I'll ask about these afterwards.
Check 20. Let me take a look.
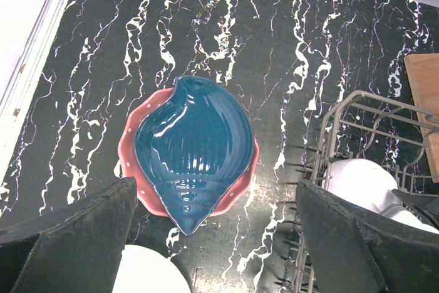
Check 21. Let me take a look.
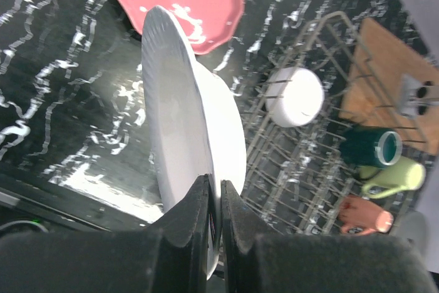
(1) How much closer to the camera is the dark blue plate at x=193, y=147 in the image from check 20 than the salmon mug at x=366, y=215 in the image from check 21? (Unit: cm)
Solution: 21 centimetres.
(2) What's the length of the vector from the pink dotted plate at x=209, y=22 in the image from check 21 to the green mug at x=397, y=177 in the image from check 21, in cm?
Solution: 49 centimetres.
